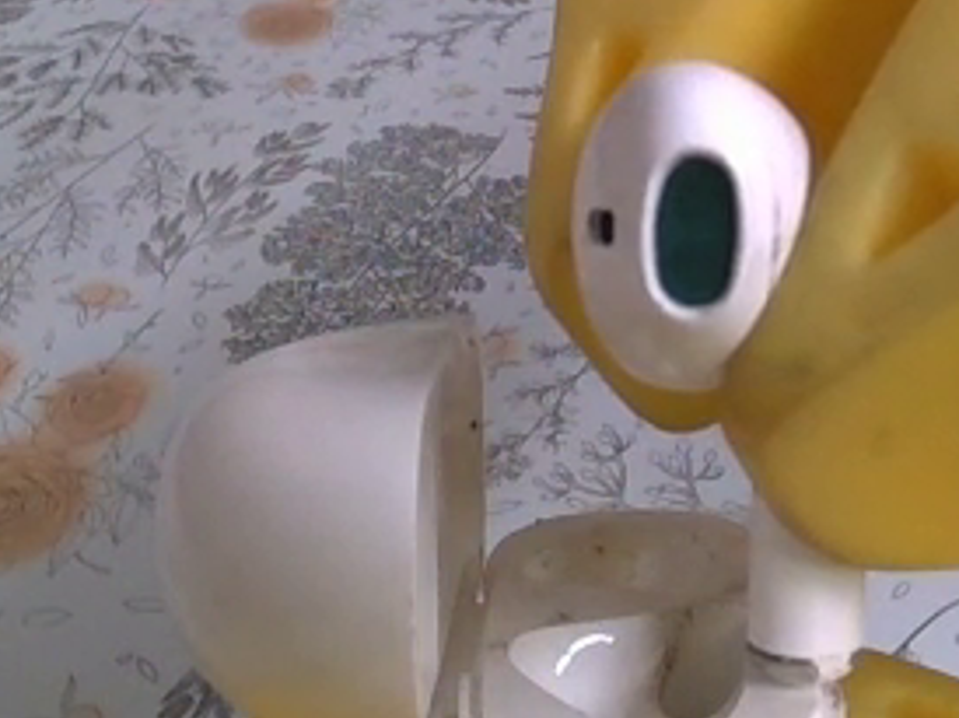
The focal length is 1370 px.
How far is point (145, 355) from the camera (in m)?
0.416
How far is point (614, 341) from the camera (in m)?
0.067
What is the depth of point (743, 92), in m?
0.062
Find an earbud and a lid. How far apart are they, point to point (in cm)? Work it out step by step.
Earbud: pixel (694, 159), depth ≈ 6.1 cm
Lid: pixel (320, 527), depth ≈ 6.5 cm
Offset in the image plane ≈ 2.5 cm
Depth offset = 6.5 - 6.1 = 0.4 cm
Total distance = sqrt(offset in the image plane^2 + depth offset^2) = sqrt(2.5^2 + 0.4^2) = 2.5 cm
